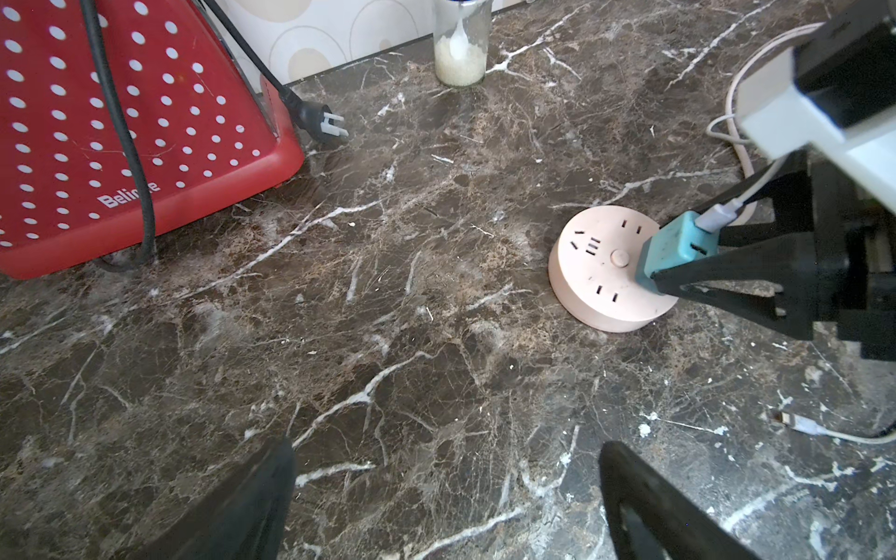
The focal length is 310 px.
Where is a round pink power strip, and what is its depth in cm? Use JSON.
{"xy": [595, 253], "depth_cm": 26.3}
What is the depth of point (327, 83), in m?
0.397
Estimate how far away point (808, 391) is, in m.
0.243
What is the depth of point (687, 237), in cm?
21.1
